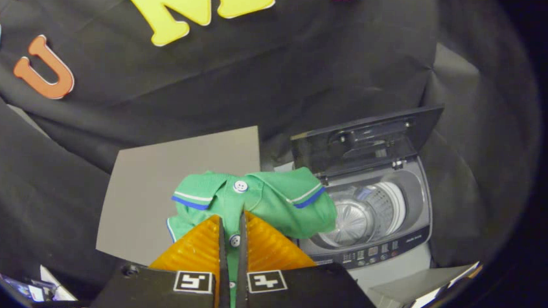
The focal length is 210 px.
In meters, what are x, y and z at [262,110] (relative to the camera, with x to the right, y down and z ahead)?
(-0.044, -0.192, 0.802)

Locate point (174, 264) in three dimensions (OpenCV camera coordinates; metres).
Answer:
(-0.043, 0.062, 0.077)

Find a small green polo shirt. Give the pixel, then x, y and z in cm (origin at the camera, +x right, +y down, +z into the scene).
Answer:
(262,201), at (-0.7, 3.8, 14.3)

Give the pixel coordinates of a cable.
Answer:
[65,303]

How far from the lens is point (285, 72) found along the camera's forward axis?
646 mm

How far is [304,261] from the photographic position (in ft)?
0.29

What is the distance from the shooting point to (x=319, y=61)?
0.63m

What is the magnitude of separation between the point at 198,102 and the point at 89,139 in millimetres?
646

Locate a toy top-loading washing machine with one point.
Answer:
[372,220]

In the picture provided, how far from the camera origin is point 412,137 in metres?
0.43

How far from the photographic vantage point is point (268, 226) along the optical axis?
12.6 cm

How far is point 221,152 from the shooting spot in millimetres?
367

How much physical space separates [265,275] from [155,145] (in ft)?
1.40

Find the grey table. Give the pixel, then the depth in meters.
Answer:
[164, 188], 0.336 meters

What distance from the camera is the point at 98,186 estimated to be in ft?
2.75

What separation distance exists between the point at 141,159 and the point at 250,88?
0.46 metres

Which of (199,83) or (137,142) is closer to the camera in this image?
(199,83)

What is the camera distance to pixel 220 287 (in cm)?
6.6

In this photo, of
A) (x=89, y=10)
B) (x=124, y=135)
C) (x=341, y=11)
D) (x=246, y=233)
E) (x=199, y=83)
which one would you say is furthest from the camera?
(x=124, y=135)

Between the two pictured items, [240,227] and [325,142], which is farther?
[325,142]

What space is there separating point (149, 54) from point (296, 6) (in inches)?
17.90
